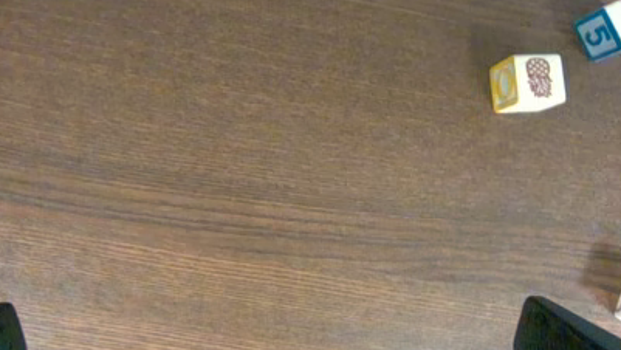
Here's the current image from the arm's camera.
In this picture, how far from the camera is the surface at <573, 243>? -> The depth is 13.3 in.
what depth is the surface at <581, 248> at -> 13.3 in or so.
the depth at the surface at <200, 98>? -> The depth is 12.2 in.
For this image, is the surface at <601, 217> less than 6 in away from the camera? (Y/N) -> N
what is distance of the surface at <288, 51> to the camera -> The depth is 12.6 in.
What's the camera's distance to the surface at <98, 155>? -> The depth is 11.7 in.
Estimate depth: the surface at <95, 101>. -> Roughly 11.8 in from the viewpoint.
